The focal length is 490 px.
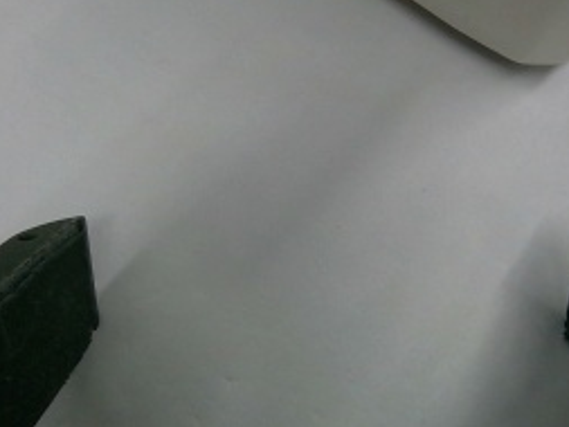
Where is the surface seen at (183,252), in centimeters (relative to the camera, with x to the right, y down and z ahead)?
(-2.2, 0.8, 10.5)

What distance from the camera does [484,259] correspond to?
0.343 ft

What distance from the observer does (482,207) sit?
0.11m

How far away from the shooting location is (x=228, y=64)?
12.6 cm

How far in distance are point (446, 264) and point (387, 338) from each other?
2.1 centimetres

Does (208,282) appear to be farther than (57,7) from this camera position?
No

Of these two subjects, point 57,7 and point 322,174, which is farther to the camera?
point 57,7

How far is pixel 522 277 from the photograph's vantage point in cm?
10.3

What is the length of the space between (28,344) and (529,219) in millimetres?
101

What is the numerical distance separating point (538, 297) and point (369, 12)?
85mm

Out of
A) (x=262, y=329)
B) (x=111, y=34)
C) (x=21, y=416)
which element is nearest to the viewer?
(x=21, y=416)

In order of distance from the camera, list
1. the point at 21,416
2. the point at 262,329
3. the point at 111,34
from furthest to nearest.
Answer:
1. the point at 111,34
2. the point at 262,329
3. the point at 21,416

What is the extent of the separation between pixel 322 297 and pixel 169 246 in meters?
0.04

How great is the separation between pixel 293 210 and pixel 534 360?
2.26 inches

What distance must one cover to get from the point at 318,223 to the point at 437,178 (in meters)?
0.03

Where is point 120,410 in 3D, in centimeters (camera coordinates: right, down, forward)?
(-3.1, 3.7, 9.3)

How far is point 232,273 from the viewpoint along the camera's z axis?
103 millimetres

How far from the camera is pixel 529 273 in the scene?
0.10 meters

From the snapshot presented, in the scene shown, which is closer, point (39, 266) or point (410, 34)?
point (39, 266)

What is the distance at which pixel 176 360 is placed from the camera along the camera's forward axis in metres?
0.10

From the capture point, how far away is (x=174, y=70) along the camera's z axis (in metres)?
0.12

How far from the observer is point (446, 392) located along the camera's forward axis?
94mm

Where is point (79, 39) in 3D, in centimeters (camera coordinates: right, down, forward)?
(-5.5, -4.7, 12.9)
